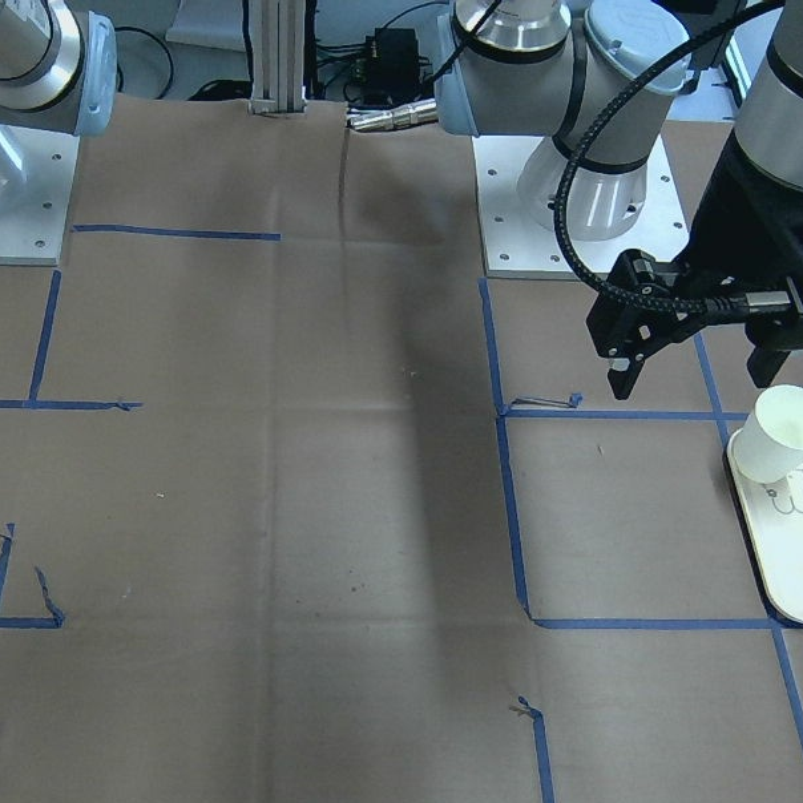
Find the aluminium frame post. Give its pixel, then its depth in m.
(278, 28), 1.090 m
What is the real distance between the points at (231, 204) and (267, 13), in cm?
21.8
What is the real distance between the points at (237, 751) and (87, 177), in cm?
72.4
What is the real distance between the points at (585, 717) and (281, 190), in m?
0.711
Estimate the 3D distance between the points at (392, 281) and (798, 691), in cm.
59.7
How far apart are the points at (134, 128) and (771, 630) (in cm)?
93.6
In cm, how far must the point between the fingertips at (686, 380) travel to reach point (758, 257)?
13.7
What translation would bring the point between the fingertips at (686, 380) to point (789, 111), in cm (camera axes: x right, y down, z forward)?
-2.3, -9.6, -18.2
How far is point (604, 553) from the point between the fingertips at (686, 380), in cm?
35.2
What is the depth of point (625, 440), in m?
0.976
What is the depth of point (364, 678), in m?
0.831
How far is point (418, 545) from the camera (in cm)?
89.8
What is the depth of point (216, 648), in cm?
83.7
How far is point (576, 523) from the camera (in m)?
0.919
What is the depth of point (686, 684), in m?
0.842
